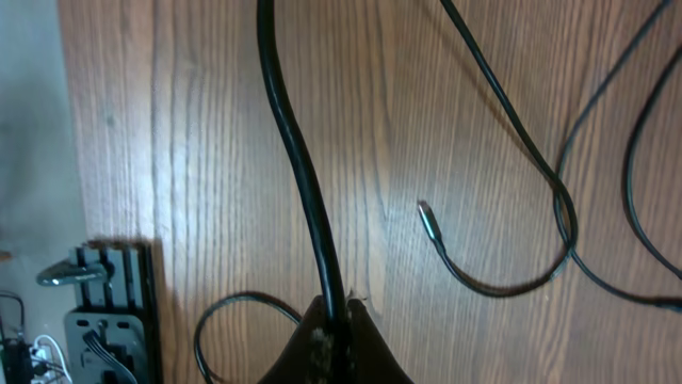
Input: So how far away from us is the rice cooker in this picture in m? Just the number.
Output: Not in the image
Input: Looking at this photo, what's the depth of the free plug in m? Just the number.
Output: 0.285
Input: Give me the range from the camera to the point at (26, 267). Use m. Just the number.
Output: 1.079
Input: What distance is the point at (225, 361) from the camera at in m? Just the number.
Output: 0.322
